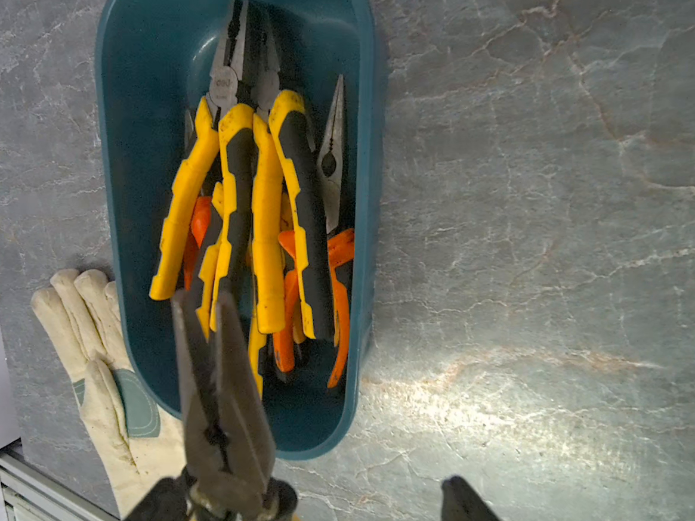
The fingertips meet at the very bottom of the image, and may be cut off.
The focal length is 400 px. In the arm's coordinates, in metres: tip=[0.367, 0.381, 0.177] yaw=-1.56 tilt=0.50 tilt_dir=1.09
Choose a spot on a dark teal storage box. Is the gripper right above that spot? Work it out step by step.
Dark teal storage box: at (141, 51)
Spot straight below the gripper: (429, 305)
Offset right in the image ≈ -0.169 m
Offset up in the image ≈ 0.136 m
Image right, in the arm's axes = (cos(yaw), sin(yaw)) = (cos(-1.56), sin(-1.56)) = (0.011, -1.000)
Image up, in the arm's axes = (-sin(yaw), cos(yaw)) = (1.000, 0.011)
Move = offset right * image right + offset up * image up = -0.169 * (0.011, -1.000) + 0.136 * (1.000, 0.011) = (0.134, 0.170) m
Target = tip + move = (0.367, 0.381) + (0.134, 0.170) = (0.501, 0.551) m
Distance to move = sqrt(0.134^2 + 0.170^2) = 0.216 m
Lined up (within 0.02 m)? 0.216 >= 0.02, so no
